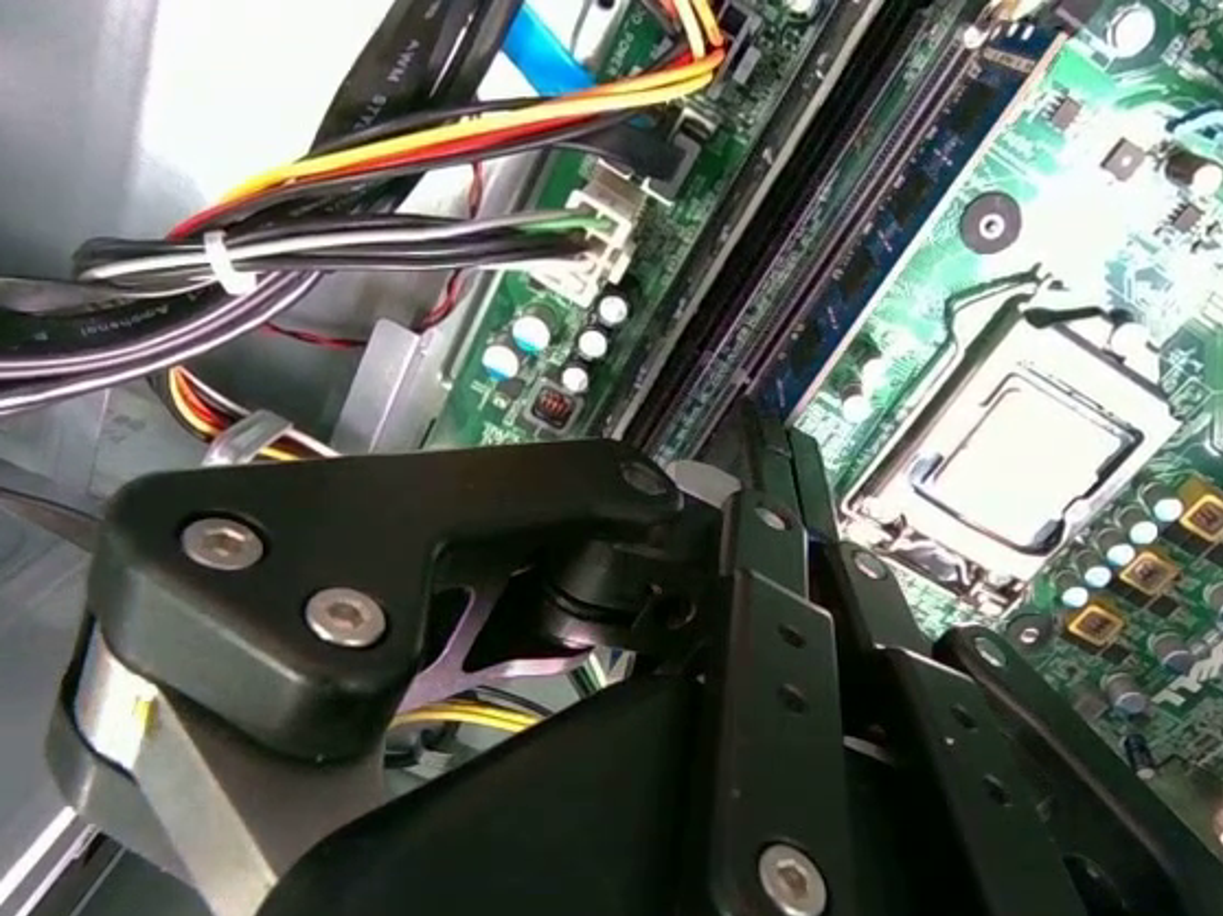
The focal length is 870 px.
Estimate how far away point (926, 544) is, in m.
0.209
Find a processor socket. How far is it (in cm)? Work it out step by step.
Position in the image: (1039, 421)
Opposite edges: (942, 581), (1101, 314)
Size in the image = √((1101 - 942)² + (581 - 314)²) = 311 px
Real size ≈ 7.1 cm
Distance = focal length × real size / size in the image = 870 × 7.1 / 311 = 19.9 cm
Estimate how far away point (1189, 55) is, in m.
0.154
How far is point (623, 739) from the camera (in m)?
0.080
